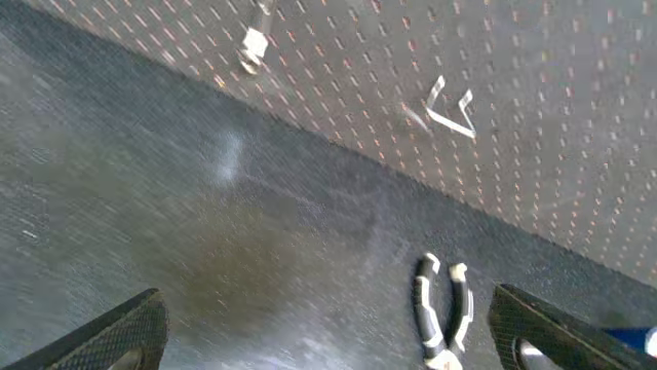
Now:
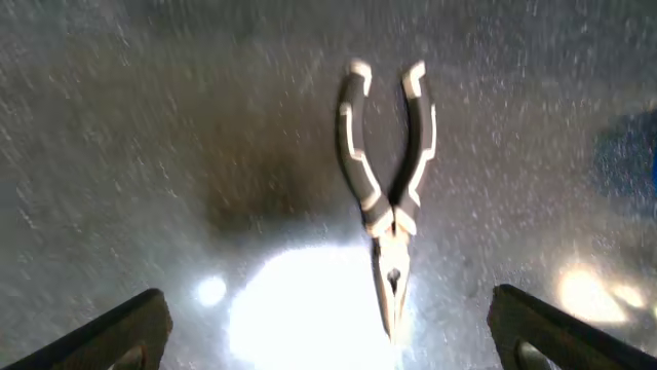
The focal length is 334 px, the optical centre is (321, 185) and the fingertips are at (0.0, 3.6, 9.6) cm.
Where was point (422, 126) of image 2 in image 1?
[463, 299]
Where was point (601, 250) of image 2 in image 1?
out of view
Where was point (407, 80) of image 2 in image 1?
[453, 270]
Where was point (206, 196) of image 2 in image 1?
[331, 314]
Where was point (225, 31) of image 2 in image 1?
[360, 217]
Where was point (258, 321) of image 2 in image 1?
out of view
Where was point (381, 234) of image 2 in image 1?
[439, 367]
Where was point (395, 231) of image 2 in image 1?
[449, 367]
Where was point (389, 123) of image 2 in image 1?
[442, 294]
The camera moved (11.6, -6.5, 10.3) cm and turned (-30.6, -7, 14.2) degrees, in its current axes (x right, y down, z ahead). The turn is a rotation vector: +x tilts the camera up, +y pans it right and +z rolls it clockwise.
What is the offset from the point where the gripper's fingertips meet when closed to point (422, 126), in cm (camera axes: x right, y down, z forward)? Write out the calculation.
Match in image 1: (463, 299)
Lens distortion: small
With the camera's turn undone = (463, 299) rotated by (30.6, 7, -14.2) degrees = (516, 72)
Disparity in x = 516 - 422 = 94 px
Pixels from centre = 516 - 321 = 195 px
Depth = (focal length · move right - pixels from centre · move ahead) / disparity = (334 · 11.6 - 195 · 10.3) / 94 = (3874.4 - 2008.5) / 94 = 1865.9 / 94 = 19.9 cm
Right of the camera = (x - centre x) · depth / focal length = (422 - 321) · 19.9 / 334 = 6.0 cm
Down from the camera = (y - centre y) · depth / focal length = (126 - 185) · 19.9 / 334 = -3.5 cm
Offset = (right, down, depth) - fingertips = (6.0, -3.5, 19.9) - (0.0, 3.6, 9.6) = (6.0, -7.1, 10.3) cm
Between the fingers? no
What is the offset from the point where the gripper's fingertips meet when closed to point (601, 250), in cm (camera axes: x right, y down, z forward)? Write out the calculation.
Match in image 1: out of view, so can't triangulate
Depth ≈ 23.0 cm
Right of the camera ≈ 19.5 cm
Down from the camera ≈ 4.5 cm
Offset = (right, down, depth) - fingertips = (19.5, 4.5, 23.0) - (0.0, 3.6, 9.6) = (19.5, 0.9, 13.4) cm
Between the fingers? no
